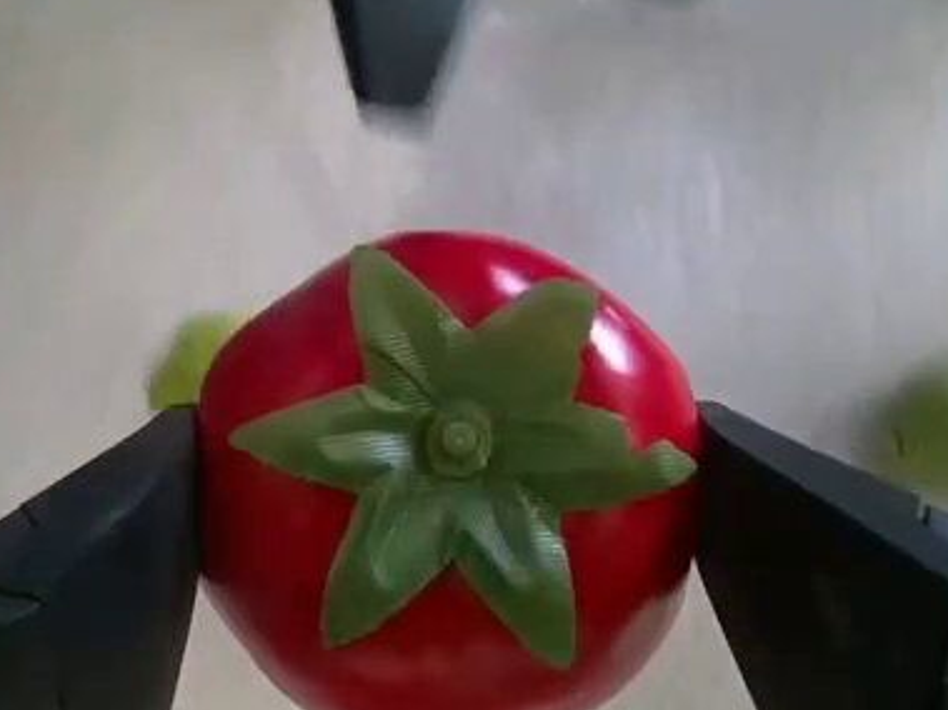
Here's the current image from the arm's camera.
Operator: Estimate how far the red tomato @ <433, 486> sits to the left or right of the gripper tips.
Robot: 5 mm left
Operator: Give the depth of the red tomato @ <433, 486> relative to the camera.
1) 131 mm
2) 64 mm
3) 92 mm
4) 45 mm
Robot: 3
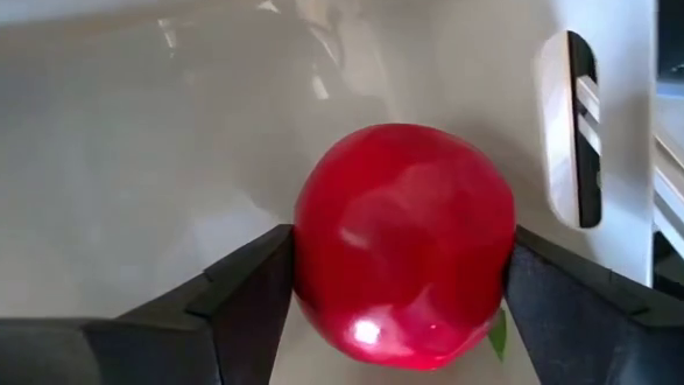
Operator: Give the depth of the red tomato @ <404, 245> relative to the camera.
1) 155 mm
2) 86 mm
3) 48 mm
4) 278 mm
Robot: 2
